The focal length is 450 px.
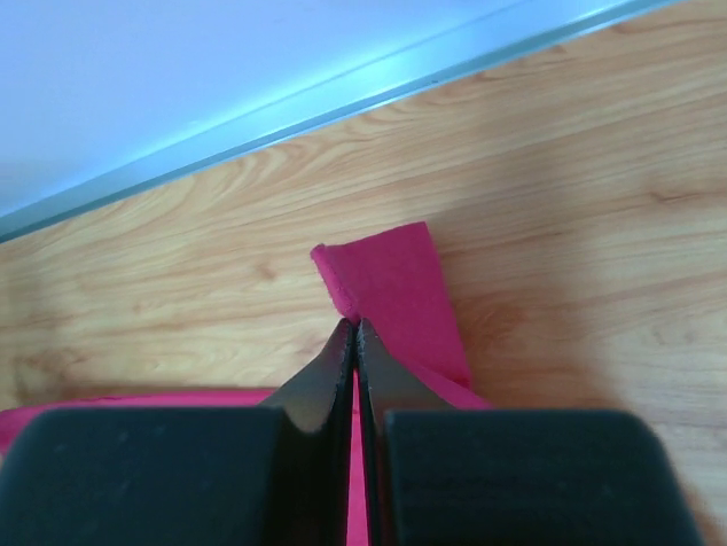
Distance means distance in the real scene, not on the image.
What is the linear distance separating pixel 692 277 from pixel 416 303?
132mm

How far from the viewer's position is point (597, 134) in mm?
223

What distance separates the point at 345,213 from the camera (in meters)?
0.291

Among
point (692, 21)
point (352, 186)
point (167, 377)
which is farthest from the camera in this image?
point (167, 377)

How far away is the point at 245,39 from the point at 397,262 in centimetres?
15.6

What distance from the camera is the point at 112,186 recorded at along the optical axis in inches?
16.13

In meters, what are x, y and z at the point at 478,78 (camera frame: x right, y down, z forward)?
(0.065, -0.109, 0.248)

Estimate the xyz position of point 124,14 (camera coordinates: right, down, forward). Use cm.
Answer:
(-11.4, -12.3, 20.7)

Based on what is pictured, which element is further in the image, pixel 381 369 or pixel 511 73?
pixel 511 73

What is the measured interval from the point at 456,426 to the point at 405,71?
0.279 m

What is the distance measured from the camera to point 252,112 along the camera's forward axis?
33.0cm

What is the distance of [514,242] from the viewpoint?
0.802 ft

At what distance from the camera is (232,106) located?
323mm

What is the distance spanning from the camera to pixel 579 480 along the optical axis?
0.101 ft

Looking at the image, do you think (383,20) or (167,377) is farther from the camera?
(167,377)

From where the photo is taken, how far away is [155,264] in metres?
0.376

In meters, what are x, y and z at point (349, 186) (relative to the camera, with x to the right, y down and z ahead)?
(-0.009, -0.056, 0.289)

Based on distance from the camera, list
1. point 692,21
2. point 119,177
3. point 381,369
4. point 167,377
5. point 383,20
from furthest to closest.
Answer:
point 119,177, point 167,377, point 383,20, point 692,21, point 381,369

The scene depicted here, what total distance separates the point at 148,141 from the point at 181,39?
5.97 inches

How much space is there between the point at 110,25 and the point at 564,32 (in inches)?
9.19

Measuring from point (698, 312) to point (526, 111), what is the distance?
0.130m

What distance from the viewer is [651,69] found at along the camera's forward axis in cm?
21.2

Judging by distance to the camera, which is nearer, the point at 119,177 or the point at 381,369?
the point at 381,369
